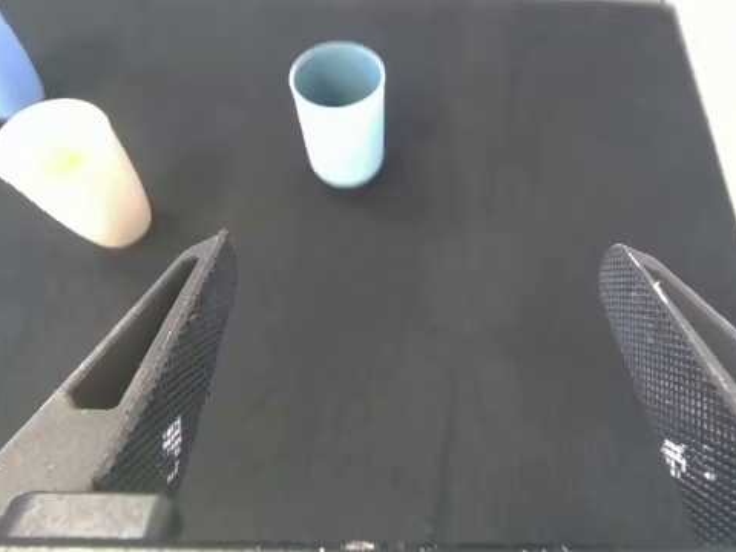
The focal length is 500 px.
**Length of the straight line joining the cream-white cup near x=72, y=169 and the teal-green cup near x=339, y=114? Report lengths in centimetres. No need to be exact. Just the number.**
20

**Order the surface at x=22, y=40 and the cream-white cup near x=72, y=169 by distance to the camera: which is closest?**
cream-white cup near x=72, y=169

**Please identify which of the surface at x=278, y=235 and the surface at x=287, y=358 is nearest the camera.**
surface at x=287, y=358

